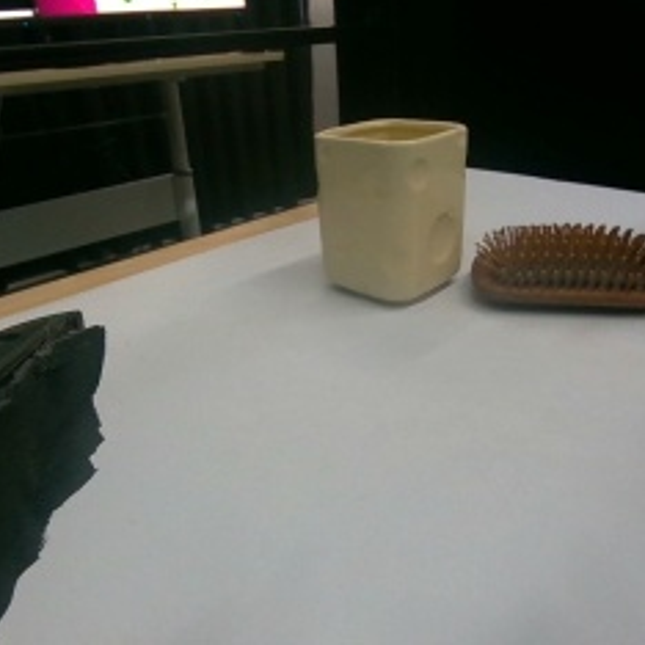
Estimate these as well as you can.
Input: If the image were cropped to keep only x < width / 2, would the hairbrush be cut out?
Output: yes
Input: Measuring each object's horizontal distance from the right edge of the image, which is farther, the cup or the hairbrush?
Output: the cup
